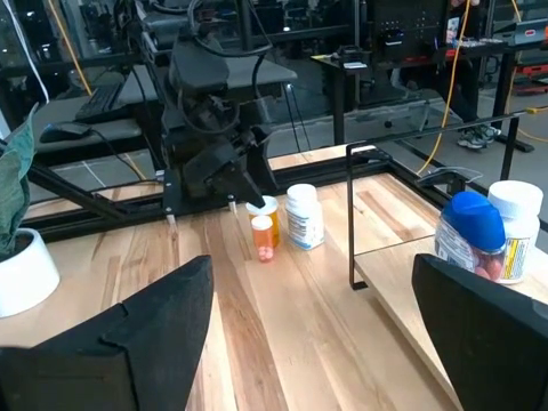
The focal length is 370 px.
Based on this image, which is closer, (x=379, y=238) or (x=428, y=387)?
(x=428, y=387)

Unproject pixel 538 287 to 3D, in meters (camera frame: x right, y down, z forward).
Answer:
(0.261, 0.081, 0.357)

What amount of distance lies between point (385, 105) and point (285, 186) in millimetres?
3300

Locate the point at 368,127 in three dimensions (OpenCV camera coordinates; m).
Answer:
(0.899, -0.744, 3.509)

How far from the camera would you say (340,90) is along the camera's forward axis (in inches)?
100.94

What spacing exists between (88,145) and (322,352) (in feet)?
2.657

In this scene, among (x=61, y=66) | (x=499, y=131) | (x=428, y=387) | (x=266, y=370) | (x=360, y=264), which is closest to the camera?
(x=428, y=387)

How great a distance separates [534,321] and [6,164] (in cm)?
48.6

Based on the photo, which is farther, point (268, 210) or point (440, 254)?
point (268, 210)

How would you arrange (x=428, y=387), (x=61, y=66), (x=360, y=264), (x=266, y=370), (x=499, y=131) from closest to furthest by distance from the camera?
(x=428, y=387)
(x=266, y=370)
(x=360, y=264)
(x=499, y=131)
(x=61, y=66)

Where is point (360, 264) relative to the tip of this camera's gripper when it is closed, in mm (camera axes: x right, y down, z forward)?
(86, 49, 317)

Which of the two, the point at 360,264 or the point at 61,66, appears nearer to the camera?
the point at 360,264

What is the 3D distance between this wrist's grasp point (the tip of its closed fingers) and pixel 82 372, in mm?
72

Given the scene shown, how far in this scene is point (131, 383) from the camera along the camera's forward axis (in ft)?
0.199

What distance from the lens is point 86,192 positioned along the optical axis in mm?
620

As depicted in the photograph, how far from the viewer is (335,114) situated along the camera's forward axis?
2.691 meters

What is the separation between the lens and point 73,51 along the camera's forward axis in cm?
316.7

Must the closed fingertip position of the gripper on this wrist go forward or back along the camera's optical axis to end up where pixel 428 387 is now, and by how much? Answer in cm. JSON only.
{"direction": "forward", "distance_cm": 21.8}

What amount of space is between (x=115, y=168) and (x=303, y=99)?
2775 mm

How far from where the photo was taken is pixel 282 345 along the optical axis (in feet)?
1.278

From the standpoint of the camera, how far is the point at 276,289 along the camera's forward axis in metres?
0.469

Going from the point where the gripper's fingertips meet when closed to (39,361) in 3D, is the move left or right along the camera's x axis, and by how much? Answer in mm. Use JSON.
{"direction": "left", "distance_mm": 39}

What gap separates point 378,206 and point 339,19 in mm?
3252

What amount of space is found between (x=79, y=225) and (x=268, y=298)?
37.8 cm

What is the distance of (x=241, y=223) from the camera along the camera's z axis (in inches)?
24.45

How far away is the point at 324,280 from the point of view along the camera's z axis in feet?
1.556

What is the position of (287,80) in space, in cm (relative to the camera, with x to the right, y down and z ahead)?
(3.6, -33.5, 99.3)
